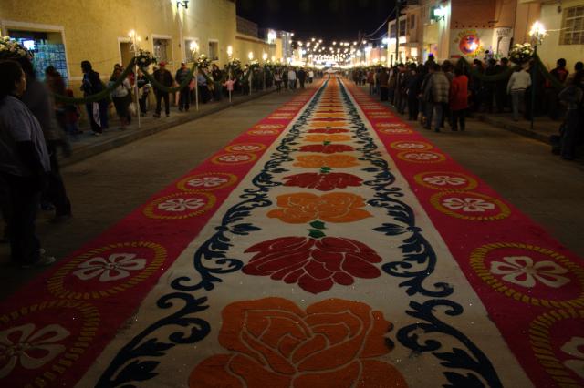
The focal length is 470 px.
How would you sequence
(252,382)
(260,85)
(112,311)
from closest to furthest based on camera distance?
(252,382), (112,311), (260,85)

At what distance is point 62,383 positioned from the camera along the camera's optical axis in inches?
88.4

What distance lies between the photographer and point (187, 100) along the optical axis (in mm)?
15945

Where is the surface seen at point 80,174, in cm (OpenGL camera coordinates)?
(-318, 30, -704)

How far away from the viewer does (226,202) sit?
5.11 meters

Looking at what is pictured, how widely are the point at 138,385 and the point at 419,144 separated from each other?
7.57m

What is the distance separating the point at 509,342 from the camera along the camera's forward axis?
247 cm

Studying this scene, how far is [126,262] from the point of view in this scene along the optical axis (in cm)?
362

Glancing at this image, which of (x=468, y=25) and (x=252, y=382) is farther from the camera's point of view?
(x=468, y=25)

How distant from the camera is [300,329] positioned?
2631 millimetres

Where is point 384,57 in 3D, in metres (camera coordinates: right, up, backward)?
(10.49, 15.45, -52.91)

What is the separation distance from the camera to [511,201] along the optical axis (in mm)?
5020

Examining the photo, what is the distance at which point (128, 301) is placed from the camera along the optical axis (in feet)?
9.89

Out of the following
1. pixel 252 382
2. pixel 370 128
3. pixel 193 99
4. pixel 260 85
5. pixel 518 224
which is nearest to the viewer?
pixel 252 382

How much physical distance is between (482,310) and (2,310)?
2.97 meters

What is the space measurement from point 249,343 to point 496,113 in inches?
505

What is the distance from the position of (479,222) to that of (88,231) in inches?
144

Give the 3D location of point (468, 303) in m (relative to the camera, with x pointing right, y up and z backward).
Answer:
(1.08, -0.67, -2.87)

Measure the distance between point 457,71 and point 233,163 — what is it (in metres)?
6.37

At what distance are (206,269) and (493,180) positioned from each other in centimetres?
416

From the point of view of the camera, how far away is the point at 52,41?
38.4 feet

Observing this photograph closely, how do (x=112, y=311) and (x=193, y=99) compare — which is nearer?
(x=112, y=311)

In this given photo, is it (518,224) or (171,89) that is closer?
(518,224)
